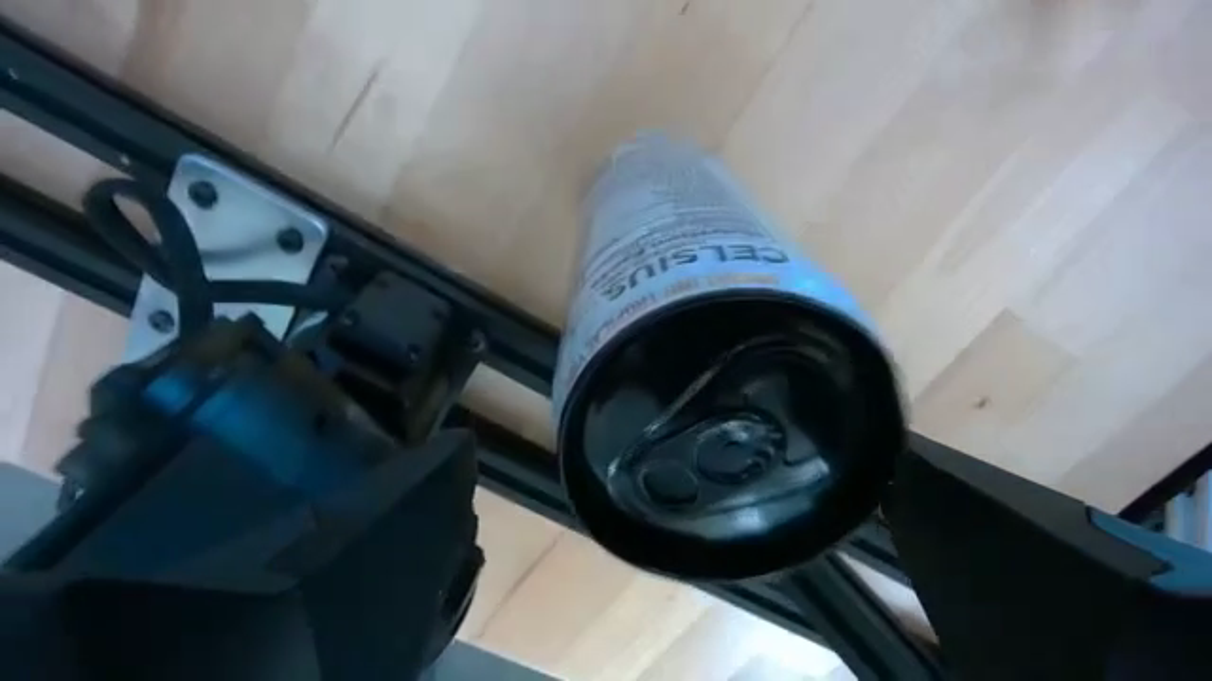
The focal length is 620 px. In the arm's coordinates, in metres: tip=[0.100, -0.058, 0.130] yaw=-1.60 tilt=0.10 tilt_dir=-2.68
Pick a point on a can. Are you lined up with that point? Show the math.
Can: at (726, 396)
Where the gripper would land: (668, 453)
Gap right in the picture ≈ 0.008 m
Gap up in the picture ≈ 0.016 m
Picture right, in the arm's axes = (cos(yaw), sin(yaw)) = (cos(-1.60), sin(-1.60)) = (-0.029, -1.000)
Picture up, in the arm's axes = (-sin(yaw), cos(yaw)) = (1.000, -0.029)
Move = gap right · picture right + gap up · picture up = 0.008 · (-0.029, -1.000) + 0.016 · (1.000, -0.029) = (0.016, -0.008) m
New position = tip + move = (0.100, -0.058) + (0.016, -0.008) = (0.116, -0.066) m
Length of the move = √(0.016² + (-0.008)²) = 0.018 m
Lined up (within 0.02 m)? 0.018 < 0.02, so yes
